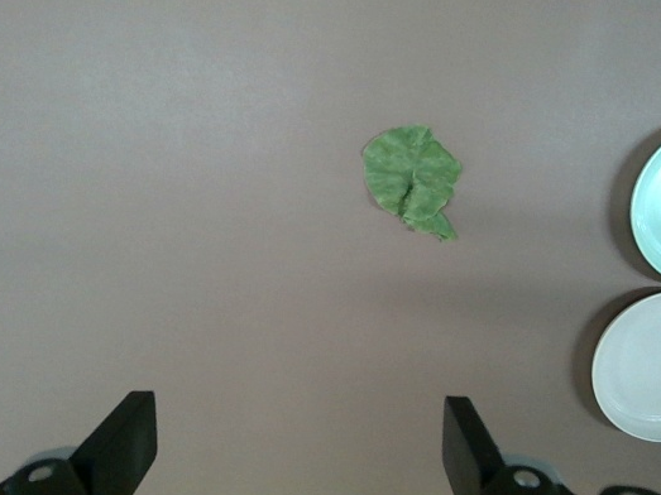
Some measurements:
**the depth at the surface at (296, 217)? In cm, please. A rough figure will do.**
59 centimeters

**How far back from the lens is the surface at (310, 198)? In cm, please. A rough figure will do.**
59 centimeters

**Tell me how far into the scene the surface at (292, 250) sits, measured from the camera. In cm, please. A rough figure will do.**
60 centimeters

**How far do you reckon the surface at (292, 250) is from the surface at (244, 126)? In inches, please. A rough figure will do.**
6 inches

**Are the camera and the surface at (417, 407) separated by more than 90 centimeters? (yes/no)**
no

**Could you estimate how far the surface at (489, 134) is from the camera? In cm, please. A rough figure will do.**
57 centimeters

